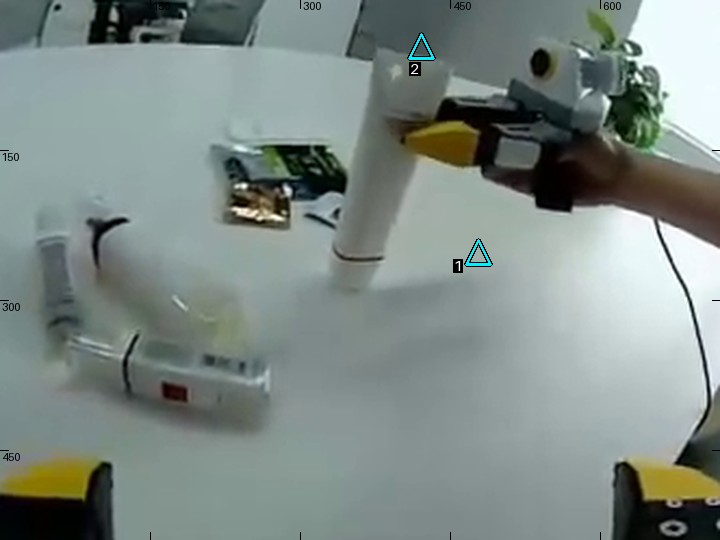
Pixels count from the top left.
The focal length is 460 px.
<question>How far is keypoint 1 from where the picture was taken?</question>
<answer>47.6 centimetres</answer>
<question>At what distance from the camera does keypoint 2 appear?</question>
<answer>319.8 centimetres</answer>
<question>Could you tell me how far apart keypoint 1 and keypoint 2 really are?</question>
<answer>322.5 centimetres</answer>
